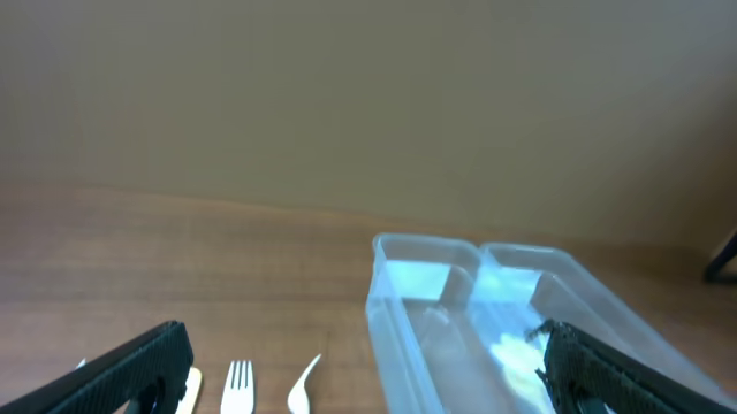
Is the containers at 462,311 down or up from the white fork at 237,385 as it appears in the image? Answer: up
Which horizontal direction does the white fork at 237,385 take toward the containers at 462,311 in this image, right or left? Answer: right
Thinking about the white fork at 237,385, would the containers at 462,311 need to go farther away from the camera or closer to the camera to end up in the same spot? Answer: closer
